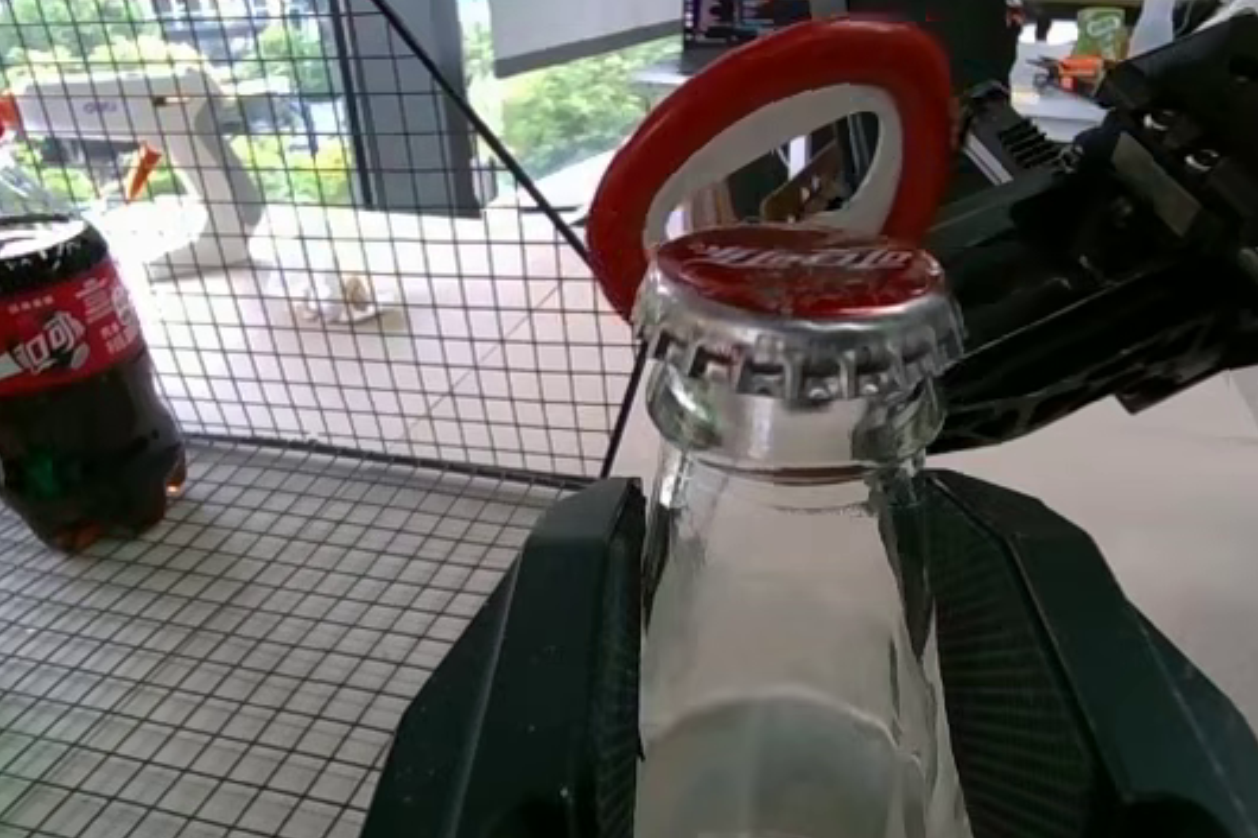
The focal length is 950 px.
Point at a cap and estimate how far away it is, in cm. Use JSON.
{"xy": [801, 314], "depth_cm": 8.4}
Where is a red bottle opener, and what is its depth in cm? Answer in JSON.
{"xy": [817, 72], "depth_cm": 9.9}
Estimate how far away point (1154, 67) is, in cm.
14.8
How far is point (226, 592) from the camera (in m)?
0.32
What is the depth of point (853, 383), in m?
0.08
